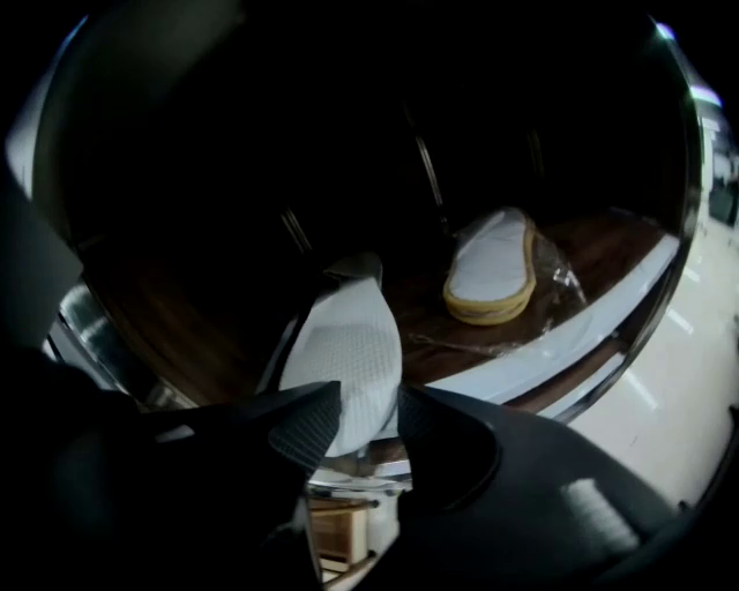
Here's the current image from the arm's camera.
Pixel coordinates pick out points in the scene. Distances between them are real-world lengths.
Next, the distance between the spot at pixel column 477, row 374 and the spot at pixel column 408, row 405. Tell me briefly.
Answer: ~66 mm
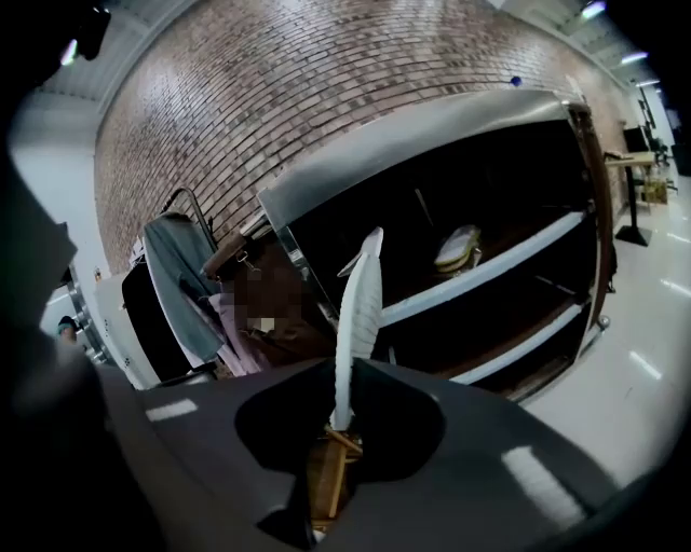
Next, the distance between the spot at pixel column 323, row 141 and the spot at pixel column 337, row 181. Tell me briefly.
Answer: ~590 mm
